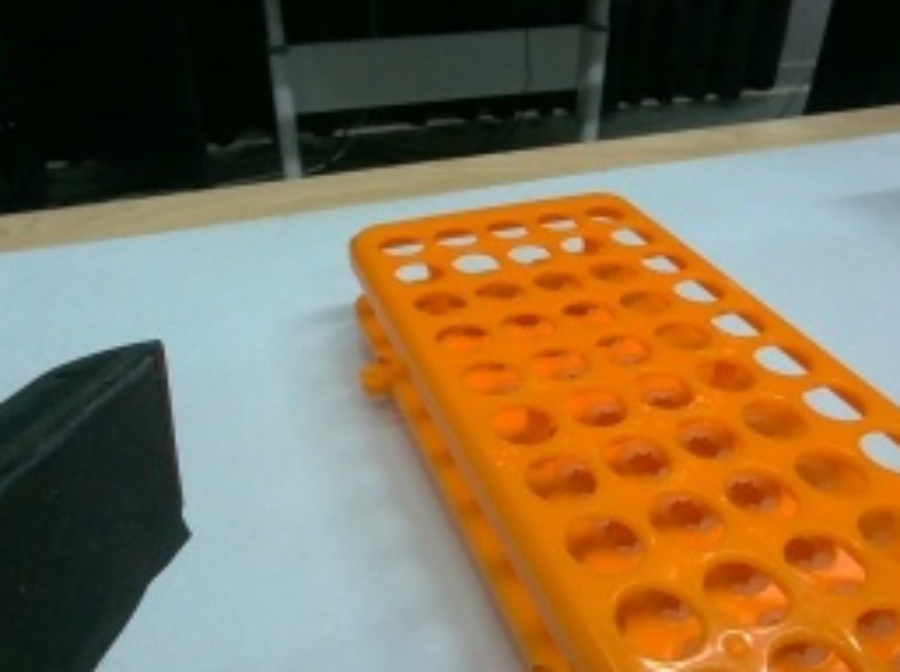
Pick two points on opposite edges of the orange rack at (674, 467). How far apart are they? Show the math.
Actual size ≈ 12.6 cm
Edge pixels: (489, 583), (888, 403)
Apparent size = √((888 - 489)² + (583 - 403)²) = 438 px
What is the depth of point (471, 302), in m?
0.261
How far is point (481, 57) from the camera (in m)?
1.772
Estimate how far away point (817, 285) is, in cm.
37.4
